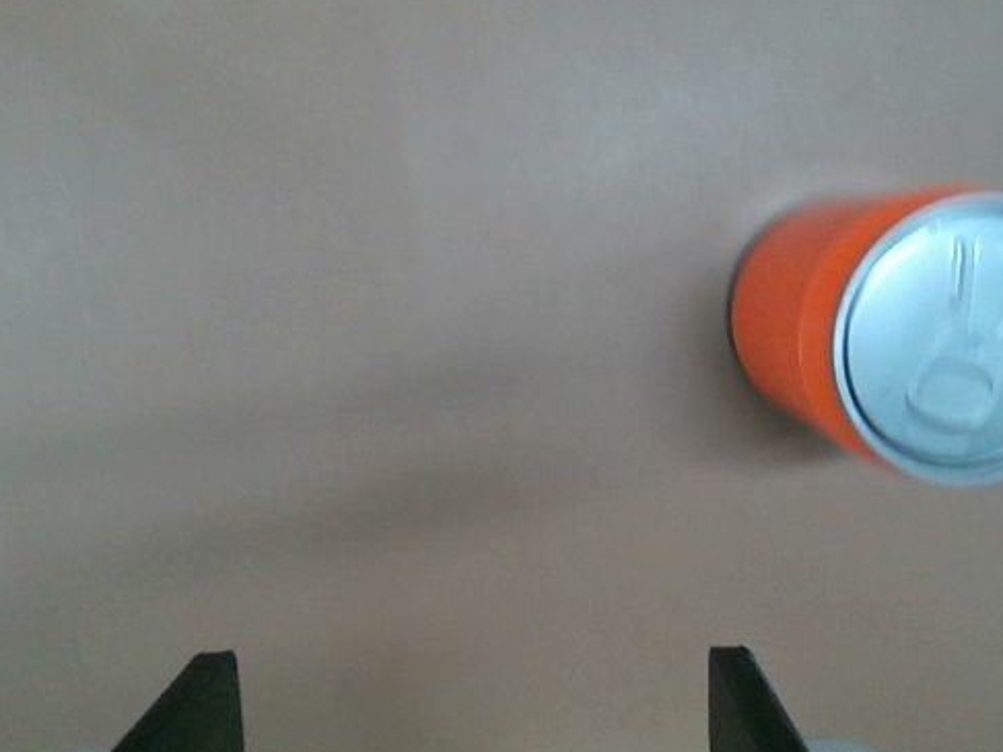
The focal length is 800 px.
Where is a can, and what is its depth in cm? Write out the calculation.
Position in the image: (931, 326)
Edges: (924, 188), (924, 476)
Span in pixels = 476 - 188 = 288 px
Real span ≈ 16.7 cm
Depth = focal length × real span / span in pixels = 800 × 16.7 / 288 = 46.4 cm
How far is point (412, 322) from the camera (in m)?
0.653
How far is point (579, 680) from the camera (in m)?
0.711
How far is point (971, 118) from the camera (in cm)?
61.6
